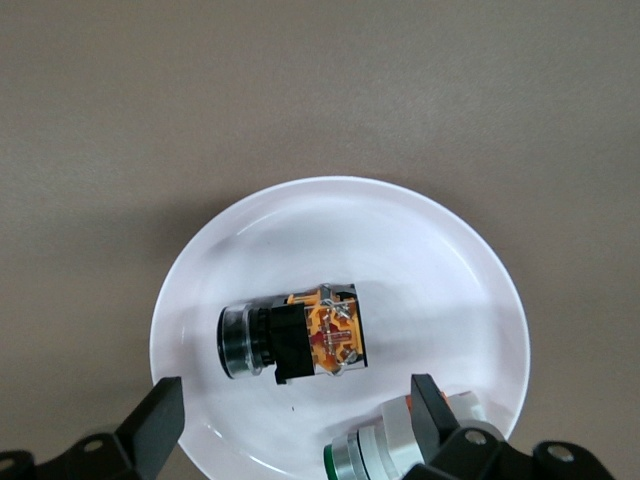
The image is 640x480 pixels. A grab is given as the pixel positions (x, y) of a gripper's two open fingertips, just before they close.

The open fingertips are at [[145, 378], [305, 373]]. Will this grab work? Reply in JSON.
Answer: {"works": false, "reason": "finger_hits_object"}

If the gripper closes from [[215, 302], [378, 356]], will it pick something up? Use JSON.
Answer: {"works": true}

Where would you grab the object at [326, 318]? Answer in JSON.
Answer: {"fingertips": [[289, 272], [302, 383]]}

